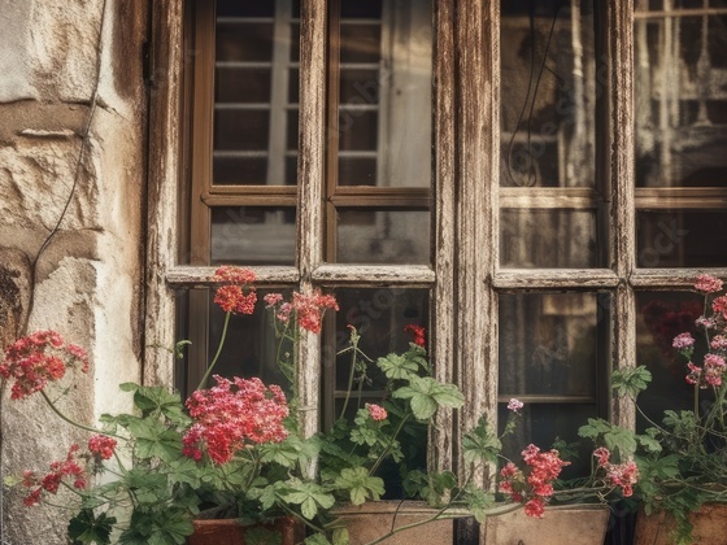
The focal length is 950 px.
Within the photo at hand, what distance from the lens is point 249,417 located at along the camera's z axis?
5.76 feet

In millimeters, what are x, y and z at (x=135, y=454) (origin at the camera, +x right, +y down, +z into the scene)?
(-455, 368, 1944)

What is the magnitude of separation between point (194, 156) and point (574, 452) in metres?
1.22

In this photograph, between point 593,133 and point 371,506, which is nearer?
point 371,506

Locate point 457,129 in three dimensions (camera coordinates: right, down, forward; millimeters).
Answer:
(231, -348, 2323)

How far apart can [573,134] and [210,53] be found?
0.96 metres

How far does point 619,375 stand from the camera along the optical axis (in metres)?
2.02

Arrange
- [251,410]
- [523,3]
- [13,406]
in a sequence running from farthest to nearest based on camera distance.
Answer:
[523,3] → [13,406] → [251,410]

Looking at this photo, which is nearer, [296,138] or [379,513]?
[379,513]

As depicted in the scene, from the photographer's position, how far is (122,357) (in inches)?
87.4

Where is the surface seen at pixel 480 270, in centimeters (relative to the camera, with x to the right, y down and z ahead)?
(28, 0, 227)

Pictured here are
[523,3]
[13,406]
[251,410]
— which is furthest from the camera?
[523,3]

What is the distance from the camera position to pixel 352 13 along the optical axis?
8.26 ft

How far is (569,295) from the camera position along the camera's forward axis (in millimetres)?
2306

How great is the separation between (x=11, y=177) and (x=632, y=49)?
1.48m

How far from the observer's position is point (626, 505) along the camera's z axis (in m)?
2.10

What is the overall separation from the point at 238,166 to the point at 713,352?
4.26 feet

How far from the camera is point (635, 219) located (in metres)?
2.33

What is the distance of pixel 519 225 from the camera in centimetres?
240

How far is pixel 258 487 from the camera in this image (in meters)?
1.92

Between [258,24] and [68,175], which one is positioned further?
[258,24]

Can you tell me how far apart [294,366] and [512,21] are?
1076 mm

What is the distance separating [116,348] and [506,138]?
110cm
